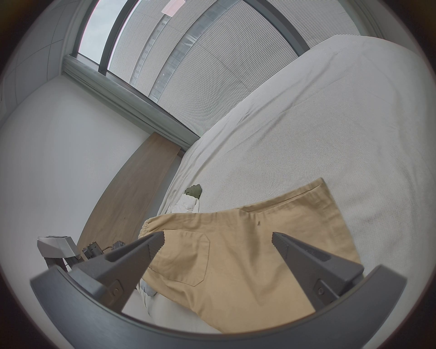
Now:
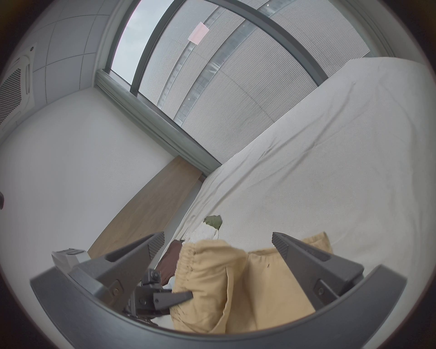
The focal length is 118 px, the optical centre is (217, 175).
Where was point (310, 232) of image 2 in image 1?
[295, 186]
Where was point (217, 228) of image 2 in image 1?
[197, 197]
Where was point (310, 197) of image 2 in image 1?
[288, 152]
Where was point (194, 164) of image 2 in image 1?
[172, 141]
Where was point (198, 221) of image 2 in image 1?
[179, 195]
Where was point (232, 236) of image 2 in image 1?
[212, 201]
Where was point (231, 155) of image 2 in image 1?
[209, 127]
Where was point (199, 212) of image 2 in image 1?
[179, 186]
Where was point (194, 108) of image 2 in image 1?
[169, 81]
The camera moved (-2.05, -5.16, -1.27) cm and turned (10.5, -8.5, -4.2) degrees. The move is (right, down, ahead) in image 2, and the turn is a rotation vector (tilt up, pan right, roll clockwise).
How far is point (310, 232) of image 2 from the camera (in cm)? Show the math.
In image 1: (295, 186)
Lens distortion: too large to triangulate
Depth ≈ 18.8 cm
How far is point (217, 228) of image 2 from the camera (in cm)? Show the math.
In image 1: (197, 197)
Lens distortion: small
Without the rotation = (197, 197) rotated by (-10.5, 8.5, 4.2) degrees = (212, 219)
Shift in y = 219 − 228 = -9 px, too small to triangulate
Depth ≈ 48.9 cm
